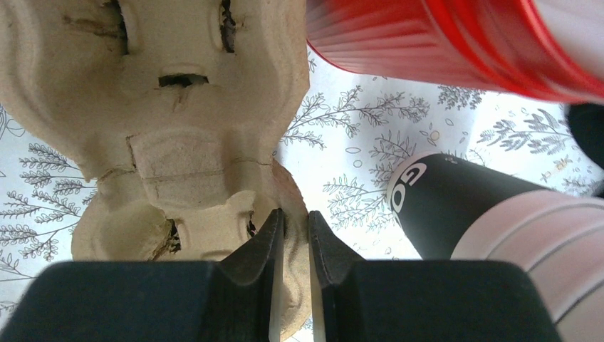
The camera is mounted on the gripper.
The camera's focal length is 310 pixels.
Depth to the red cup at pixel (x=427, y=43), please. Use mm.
80 millimeters
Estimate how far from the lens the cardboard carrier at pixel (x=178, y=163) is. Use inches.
4.8 inches
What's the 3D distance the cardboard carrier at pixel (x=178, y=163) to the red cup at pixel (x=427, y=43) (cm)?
9.8 centimeters
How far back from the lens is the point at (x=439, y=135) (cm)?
22.8 centimeters
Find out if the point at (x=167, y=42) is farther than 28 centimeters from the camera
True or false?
false
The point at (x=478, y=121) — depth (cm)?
23.0 centimeters
